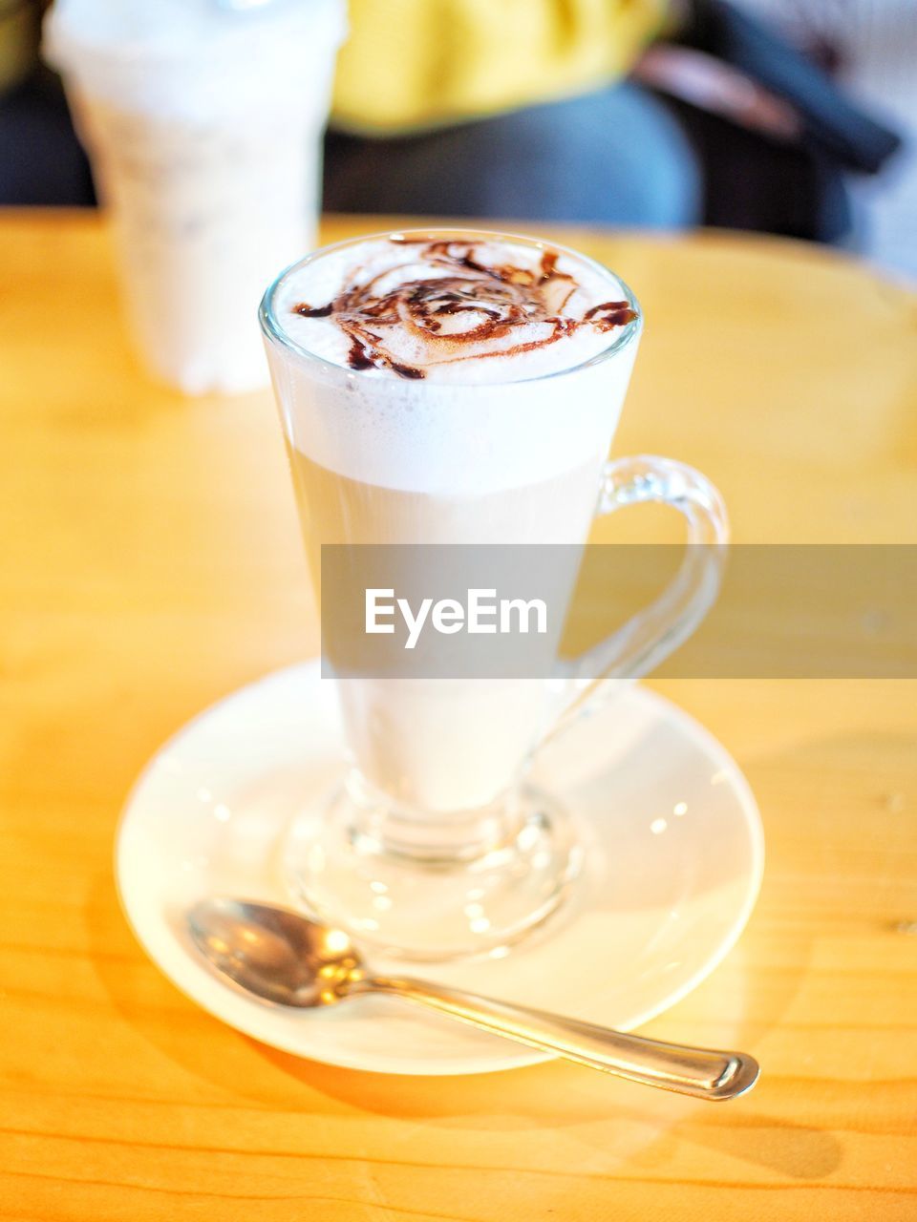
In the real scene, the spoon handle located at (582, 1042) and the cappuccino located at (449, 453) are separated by 12.5 cm, point to point.
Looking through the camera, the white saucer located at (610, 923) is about 45.8 cm away.
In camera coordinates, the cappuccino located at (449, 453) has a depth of 41.1 cm.
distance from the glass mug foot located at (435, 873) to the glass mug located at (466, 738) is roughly 3.6 cm
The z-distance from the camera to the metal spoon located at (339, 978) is 43.5 cm.
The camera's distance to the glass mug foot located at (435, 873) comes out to 48.9 cm.
